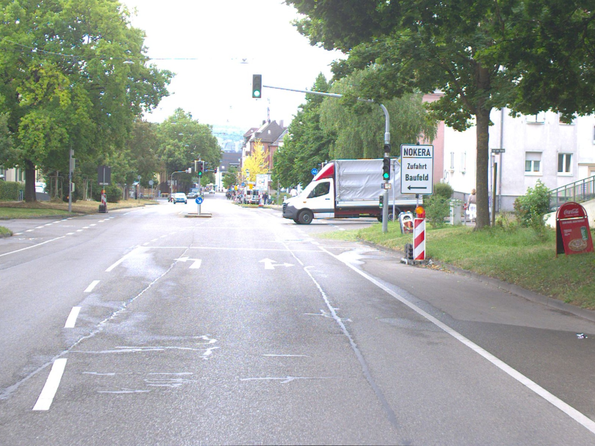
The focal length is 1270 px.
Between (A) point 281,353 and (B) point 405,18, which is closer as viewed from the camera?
(A) point 281,353

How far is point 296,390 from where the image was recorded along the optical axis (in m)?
10.7

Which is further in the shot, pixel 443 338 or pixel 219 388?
pixel 443 338

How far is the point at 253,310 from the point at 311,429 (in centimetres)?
986

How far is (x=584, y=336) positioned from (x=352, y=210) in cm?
4766

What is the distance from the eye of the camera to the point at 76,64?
76.7m

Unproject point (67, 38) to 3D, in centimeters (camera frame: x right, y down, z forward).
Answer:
(-1276, -1014, 7069)

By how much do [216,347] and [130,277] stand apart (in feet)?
41.9

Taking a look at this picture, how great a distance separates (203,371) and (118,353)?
5.12ft

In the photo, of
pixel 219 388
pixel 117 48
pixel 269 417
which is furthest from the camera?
pixel 117 48

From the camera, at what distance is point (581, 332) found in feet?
51.4

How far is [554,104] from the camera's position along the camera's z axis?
90.4 ft

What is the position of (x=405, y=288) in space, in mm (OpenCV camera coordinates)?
(1991, 1199, 23491)

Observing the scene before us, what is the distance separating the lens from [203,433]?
337 inches

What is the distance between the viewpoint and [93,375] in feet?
38.0

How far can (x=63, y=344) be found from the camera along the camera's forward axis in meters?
14.0

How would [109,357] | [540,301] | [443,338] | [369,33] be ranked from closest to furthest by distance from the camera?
1. [109,357]
2. [443,338]
3. [540,301]
4. [369,33]

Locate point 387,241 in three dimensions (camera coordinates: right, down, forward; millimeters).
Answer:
(3194, 650, 45103)

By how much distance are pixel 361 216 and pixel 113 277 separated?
3824cm

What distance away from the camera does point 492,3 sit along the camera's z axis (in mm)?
26898

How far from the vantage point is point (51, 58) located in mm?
70160

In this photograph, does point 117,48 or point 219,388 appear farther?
point 117,48

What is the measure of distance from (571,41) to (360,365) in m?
17.0
